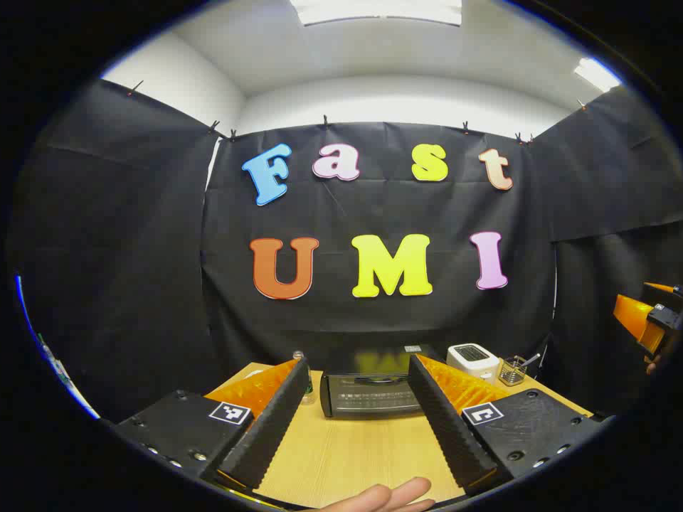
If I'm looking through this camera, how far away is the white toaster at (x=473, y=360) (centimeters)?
about 49.1 centimeters
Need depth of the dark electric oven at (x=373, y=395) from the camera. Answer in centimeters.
about 44.1 centimeters
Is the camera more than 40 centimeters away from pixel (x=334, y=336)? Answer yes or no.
yes
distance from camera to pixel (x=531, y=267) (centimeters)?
about 76.7 centimeters
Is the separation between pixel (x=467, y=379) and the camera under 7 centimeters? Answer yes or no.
no
